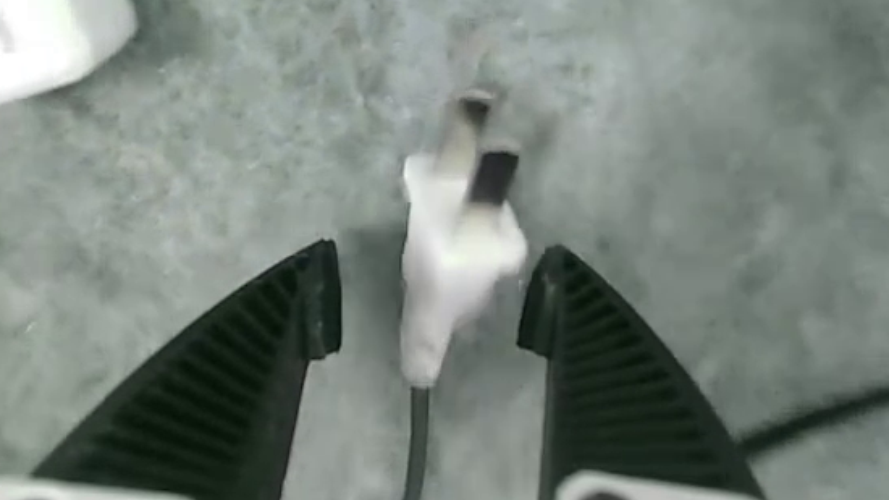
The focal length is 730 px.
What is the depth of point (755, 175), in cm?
12.2
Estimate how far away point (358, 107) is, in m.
0.116
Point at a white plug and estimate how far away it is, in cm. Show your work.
Location: (466, 243)
Edges: (406, 240), (526, 242)
Span in pixels = √((526 - 406)² + (242 - 240)²) = 120 px
Real span ≈ 2.0 cm
Depth = focal length · real span / span in pixels = 730 · 2.0 / 120 = 12.2 cm
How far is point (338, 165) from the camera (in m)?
0.120
